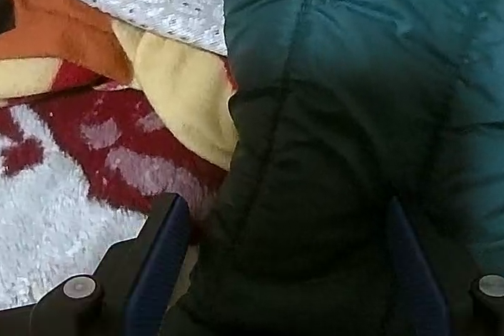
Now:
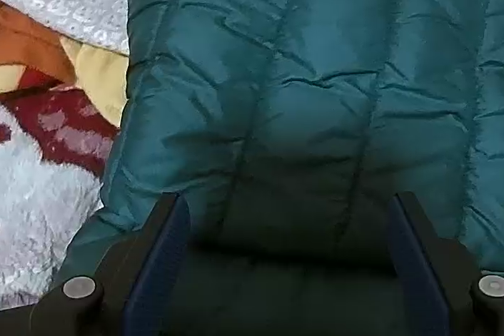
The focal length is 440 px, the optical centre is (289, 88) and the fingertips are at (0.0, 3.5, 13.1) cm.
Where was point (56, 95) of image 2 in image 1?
[104, 96]
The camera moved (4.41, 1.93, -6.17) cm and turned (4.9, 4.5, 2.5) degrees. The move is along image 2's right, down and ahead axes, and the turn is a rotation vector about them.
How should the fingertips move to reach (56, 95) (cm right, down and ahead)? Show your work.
In image 1: (104, 96)
Lens distortion: significant, but it mostly cancels in the depth
Without the rotation = (104, 96) rotated by (-4.9, -4.5, -2.5) degrees = (62, 144)
Shift in y = 144 - 95 = 49 px
Pixels from centre = 144 - 88 = 56 px
Depth = (focal length · move down - pixels from centre · move ahead) / shift = (440 · 1.93 - 56 · (-6.17)) / 49 = (849.2 - (-345.52)) / 49 = 1194.72 / 49 = 24.4 cm
Right of the camera ≈ -14.3 cm
Down from the camera ≈ 0.4 cm
Offset = (right, down, depth) - fingertips = (-14.3, 0.4, 24.4) - (0.0, 3.5, 13.1) = (-14.3, -3.1, 11.3) cm
Is that point where the fingertips would close? no
